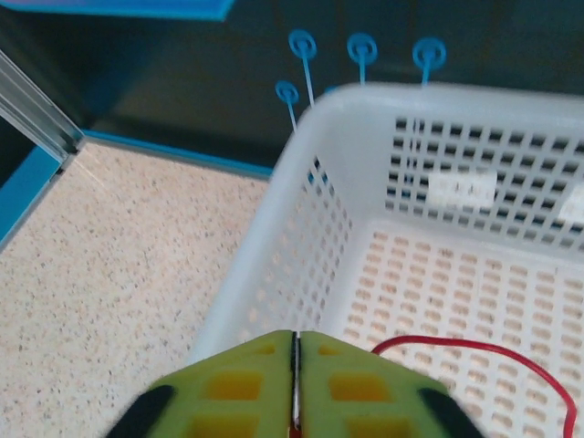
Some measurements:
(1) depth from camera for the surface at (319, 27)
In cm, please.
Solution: 20.0
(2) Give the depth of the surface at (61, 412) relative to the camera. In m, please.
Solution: 0.258
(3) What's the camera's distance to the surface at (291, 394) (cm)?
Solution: 6.6
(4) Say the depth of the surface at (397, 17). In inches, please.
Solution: 7.0
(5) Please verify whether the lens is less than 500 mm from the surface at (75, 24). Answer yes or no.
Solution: yes
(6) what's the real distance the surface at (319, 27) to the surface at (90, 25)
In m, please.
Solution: 0.187
